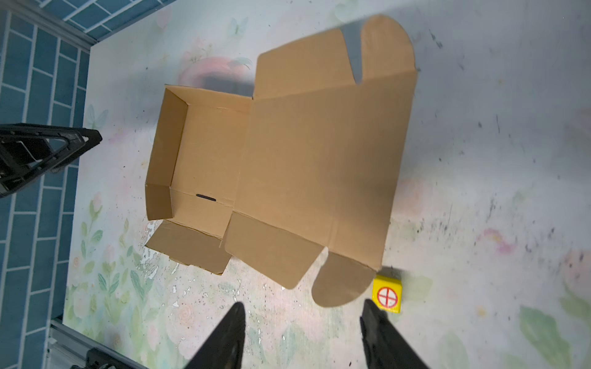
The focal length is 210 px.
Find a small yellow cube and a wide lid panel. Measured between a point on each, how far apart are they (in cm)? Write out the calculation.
Small yellow cube: at (387, 296), depth ≈ 22.8 cm
Wide lid panel: at (319, 160), depth ≈ 20.7 cm
Difference in the image plane ≈ 15.5 cm
Depth difference = 22.8 - 20.7 = 2.1 cm
Distance = √(difference in the image plane² + depth difference²) = √(15.5² + 2.1²) = 15.6 cm
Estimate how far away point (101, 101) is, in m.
0.54
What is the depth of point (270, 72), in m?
0.25
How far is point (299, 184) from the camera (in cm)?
22.0
